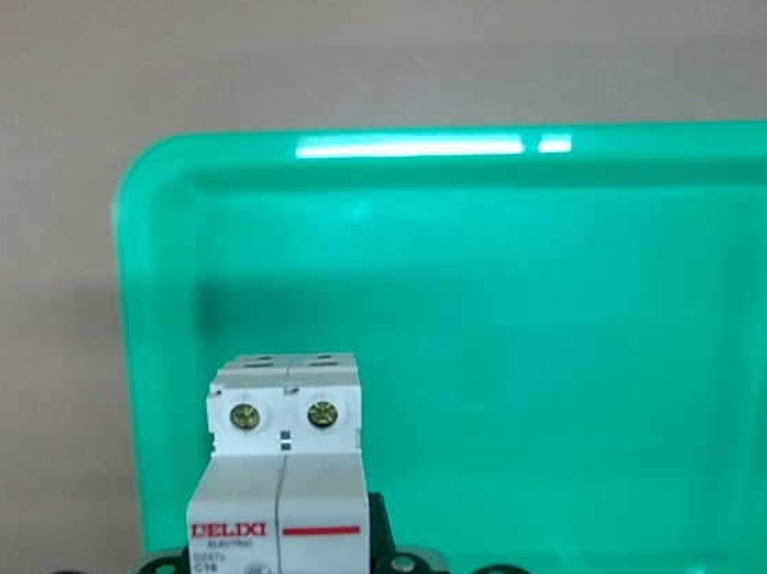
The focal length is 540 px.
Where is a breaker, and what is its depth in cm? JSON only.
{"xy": [278, 512], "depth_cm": 10.7}
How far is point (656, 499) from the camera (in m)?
0.280
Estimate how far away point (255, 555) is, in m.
0.107
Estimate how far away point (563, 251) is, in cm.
25.7
